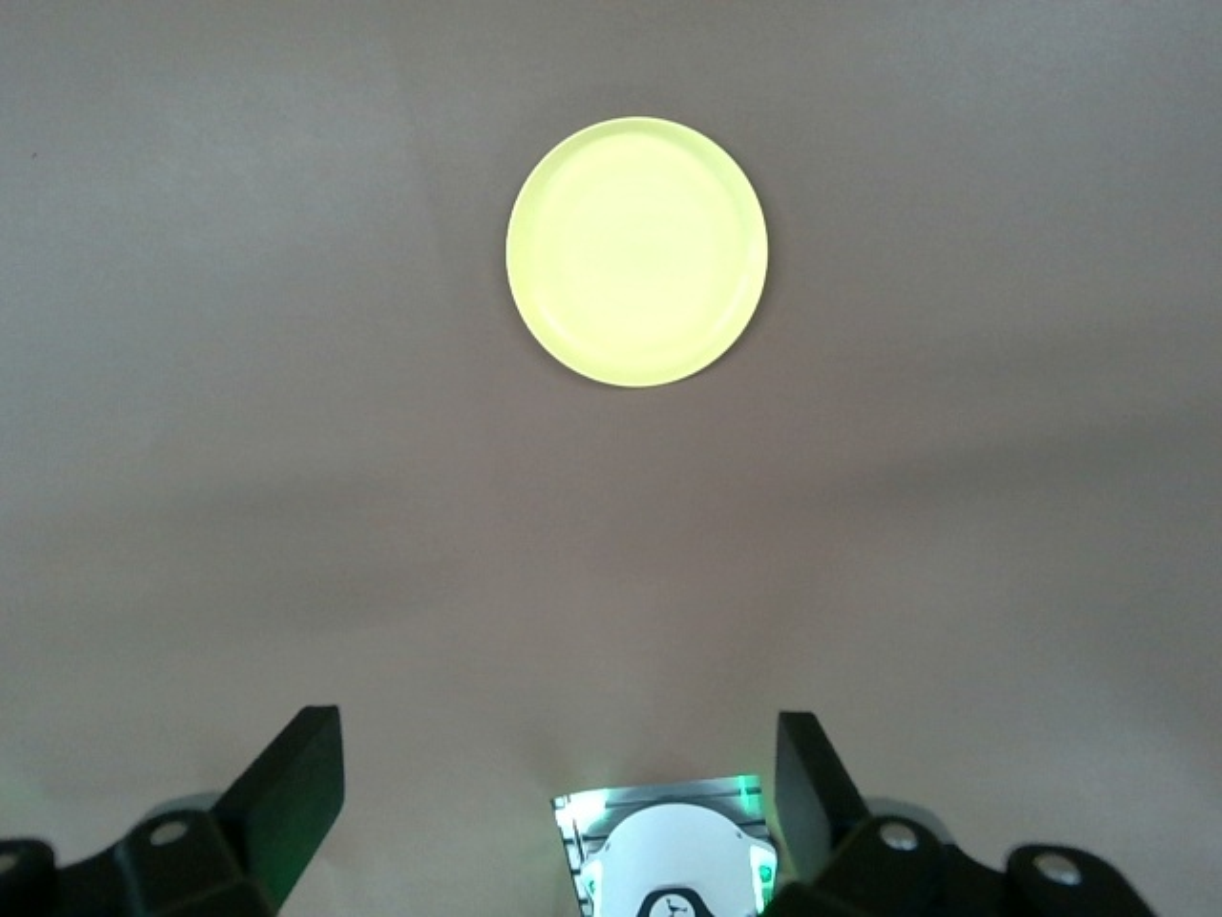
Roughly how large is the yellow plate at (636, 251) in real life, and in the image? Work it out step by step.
Real size ≈ 18.7 cm
Opposite edges: (637, 117), (637, 386)
Size in pixels = 386 - 117 = 269 px
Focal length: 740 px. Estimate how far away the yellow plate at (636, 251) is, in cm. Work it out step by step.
Depth = focal length * real size / size in pixels = 740 * 18.7 / 269 = 51.4 cm
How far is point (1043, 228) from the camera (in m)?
0.518
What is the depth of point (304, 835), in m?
0.132
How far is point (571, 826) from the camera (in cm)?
70.8
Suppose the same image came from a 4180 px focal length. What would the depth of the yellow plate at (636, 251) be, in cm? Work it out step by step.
Depth = focal length * real size / size in pixels = 4180 * 18.7 / 269 = 290.6 cm
